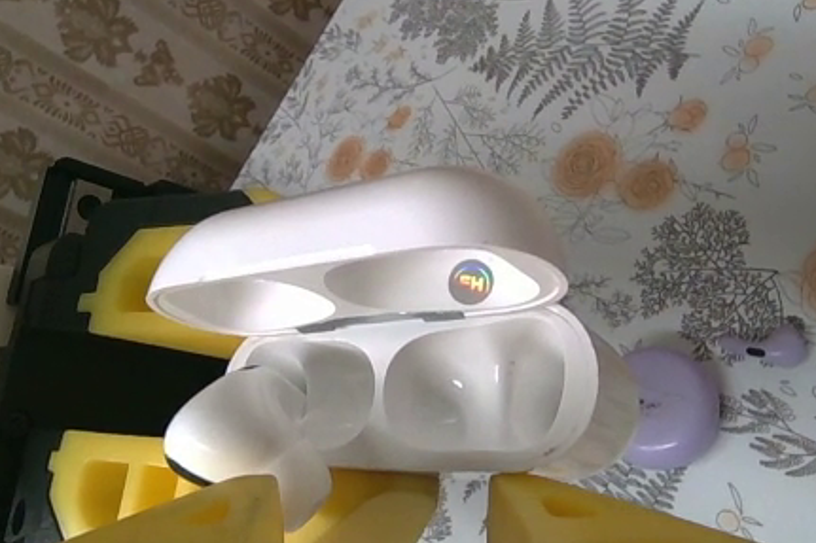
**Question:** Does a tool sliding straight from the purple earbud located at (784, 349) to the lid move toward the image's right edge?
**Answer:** no

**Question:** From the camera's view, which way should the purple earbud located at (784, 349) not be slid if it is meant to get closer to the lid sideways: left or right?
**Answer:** right

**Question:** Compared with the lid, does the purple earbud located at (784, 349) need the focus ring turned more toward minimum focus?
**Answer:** no

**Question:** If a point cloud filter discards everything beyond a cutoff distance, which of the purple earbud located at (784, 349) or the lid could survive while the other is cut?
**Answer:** the lid

